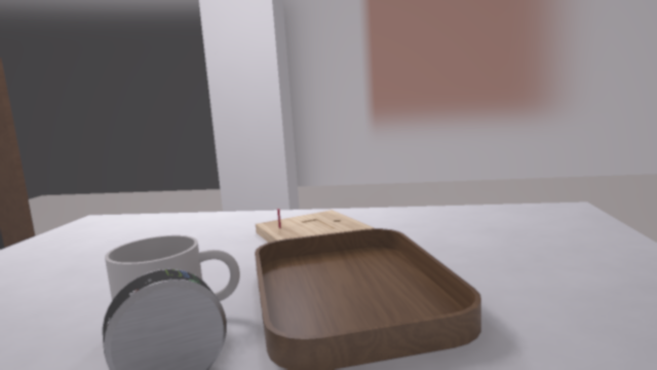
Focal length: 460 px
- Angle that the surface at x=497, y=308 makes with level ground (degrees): 0 deg
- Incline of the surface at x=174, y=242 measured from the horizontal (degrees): 90 deg
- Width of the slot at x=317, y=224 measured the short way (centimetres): 3cm
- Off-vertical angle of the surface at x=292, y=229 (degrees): 90 deg
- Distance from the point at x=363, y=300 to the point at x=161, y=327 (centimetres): 21cm
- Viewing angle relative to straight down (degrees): 79 deg
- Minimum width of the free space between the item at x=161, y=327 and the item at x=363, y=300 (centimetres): 3cm
